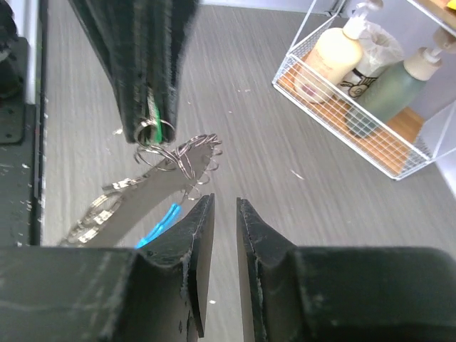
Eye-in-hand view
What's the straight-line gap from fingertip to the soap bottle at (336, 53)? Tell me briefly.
Close to 0.40 m.

